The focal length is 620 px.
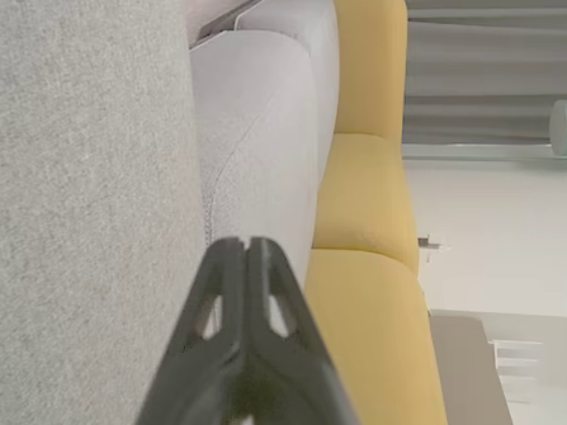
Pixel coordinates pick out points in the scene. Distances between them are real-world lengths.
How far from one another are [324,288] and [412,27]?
7.793ft

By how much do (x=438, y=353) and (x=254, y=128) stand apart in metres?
1.240

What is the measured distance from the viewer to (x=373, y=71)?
2.837 m

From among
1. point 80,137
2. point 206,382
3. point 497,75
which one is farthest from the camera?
point 497,75

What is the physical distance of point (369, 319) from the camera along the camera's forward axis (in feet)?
4.885

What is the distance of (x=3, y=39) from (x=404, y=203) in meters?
2.042

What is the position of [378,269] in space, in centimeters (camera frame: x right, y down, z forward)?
(25.5, 15.5, 171.1)

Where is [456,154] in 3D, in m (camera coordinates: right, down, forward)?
(0.970, -0.330, 3.594)

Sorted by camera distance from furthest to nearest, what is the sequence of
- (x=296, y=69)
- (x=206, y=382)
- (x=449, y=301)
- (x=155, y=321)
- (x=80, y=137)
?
1. (x=449, y=301)
2. (x=296, y=69)
3. (x=155, y=321)
4. (x=80, y=137)
5. (x=206, y=382)

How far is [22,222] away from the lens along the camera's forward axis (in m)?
0.186

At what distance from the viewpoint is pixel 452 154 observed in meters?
3.593

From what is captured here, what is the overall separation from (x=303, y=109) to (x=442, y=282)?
1.173 m

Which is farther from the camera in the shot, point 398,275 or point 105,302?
point 398,275

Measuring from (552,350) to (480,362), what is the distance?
0.400 metres

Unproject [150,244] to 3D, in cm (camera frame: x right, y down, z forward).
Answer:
(-6.4, 1.5, 29.7)

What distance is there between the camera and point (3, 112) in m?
0.176

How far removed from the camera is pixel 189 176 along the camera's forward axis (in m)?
0.381

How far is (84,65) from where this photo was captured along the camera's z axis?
225 mm

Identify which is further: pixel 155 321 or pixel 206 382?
pixel 155 321

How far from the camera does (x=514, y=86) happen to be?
3591mm

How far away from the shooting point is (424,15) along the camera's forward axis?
3500 mm

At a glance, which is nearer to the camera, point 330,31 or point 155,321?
point 155,321

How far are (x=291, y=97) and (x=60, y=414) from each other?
40.14 inches
